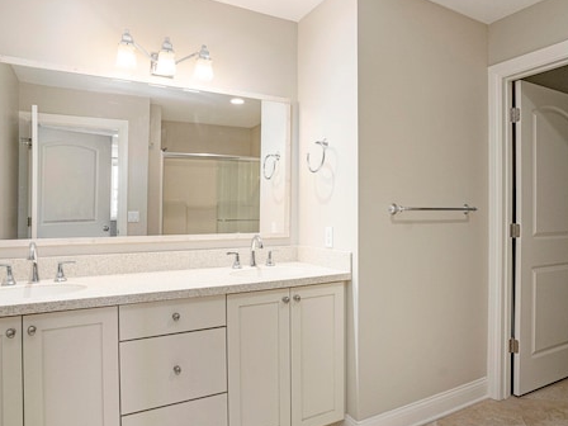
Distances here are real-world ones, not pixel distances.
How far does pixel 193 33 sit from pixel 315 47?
723mm

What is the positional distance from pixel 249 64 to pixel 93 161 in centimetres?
109

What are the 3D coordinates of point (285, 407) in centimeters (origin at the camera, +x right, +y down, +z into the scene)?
(1, 96, 206)

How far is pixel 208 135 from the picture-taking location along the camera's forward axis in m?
2.54

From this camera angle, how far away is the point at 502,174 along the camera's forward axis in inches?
104

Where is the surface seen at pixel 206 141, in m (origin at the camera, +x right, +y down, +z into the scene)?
(-0.46, -0.43, 2.54)

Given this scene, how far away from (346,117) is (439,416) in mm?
1844

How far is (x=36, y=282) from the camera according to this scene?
201 centimetres

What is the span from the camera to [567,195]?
9.54 feet

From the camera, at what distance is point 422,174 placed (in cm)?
241

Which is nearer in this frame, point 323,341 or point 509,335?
point 323,341

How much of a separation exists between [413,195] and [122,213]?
162 cm

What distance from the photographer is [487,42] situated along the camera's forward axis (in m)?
2.72

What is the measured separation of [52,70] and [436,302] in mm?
2424

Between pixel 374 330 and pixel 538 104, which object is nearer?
pixel 374 330

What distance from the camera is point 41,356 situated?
5.23 feet

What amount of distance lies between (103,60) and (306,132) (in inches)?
46.9

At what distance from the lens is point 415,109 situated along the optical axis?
2.38 meters

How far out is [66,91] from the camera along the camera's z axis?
2.19 meters

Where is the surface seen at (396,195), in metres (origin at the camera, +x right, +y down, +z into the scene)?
(0.63, -0.10, 2.31)

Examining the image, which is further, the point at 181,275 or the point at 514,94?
the point at 514,94
